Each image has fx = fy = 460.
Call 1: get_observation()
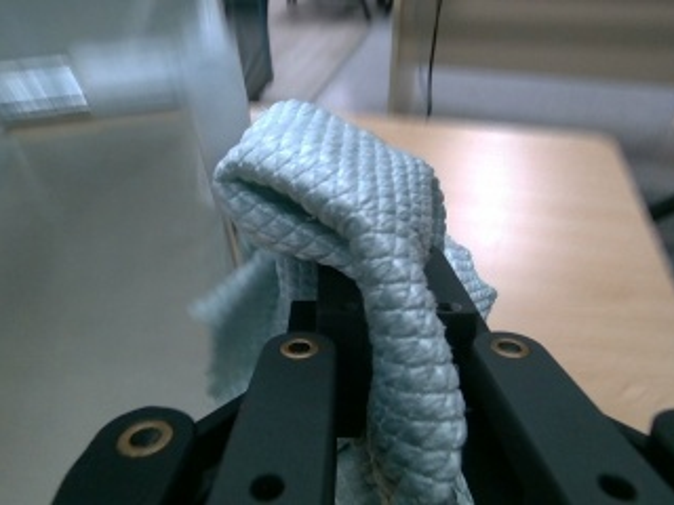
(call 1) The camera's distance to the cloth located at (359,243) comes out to 79 millimetres.
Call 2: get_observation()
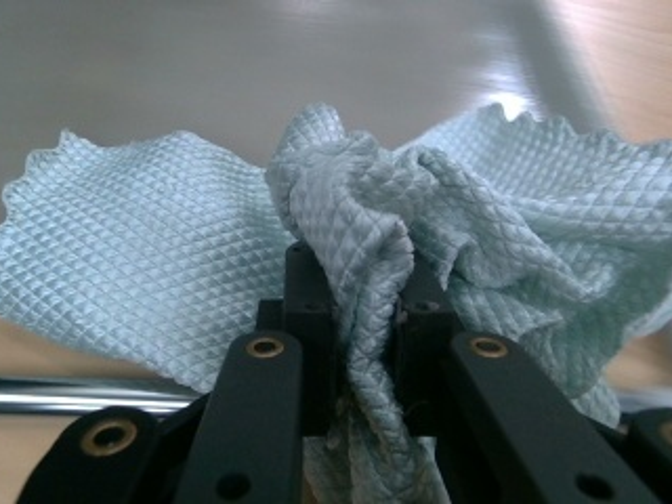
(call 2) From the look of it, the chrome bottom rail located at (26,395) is 98 millimetres from the camera.
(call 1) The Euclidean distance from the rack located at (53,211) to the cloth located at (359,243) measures 407 millimetres.
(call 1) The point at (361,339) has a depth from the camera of 79 millimetres.
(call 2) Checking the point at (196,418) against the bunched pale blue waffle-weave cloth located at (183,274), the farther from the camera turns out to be the bunched pale blue waffle-weave cloth located at (183,274).
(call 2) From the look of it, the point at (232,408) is 57 millimetres from the camera.
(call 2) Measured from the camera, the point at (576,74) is 184 millimetres away.
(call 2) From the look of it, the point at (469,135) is 119 millimetres from the camera.
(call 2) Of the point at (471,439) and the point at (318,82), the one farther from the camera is the point at (318,82).
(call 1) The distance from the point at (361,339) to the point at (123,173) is 431 millimetres.
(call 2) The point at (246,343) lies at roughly 71 millimetres from the camera.
